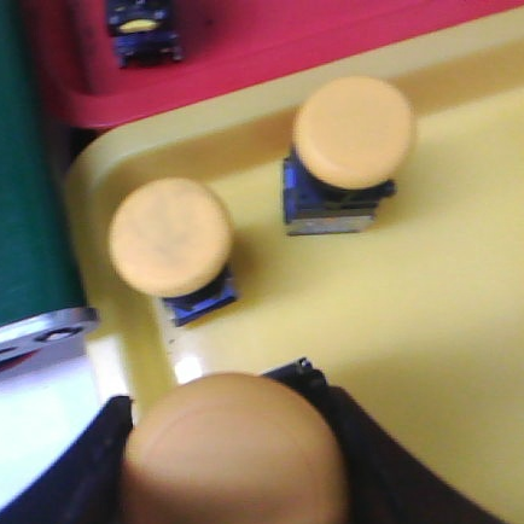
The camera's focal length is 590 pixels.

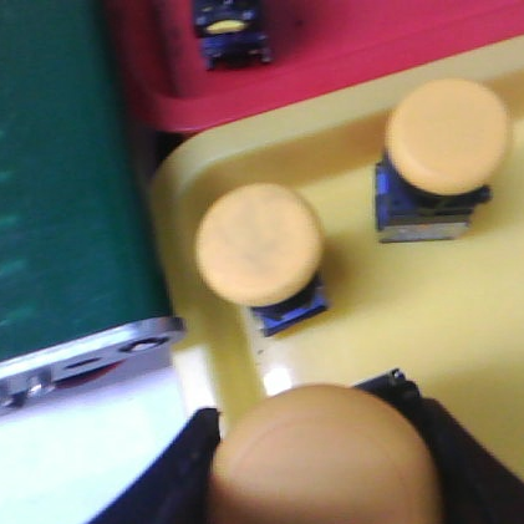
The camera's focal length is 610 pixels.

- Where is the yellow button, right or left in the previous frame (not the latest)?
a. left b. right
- b
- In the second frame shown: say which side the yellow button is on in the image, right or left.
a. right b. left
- a
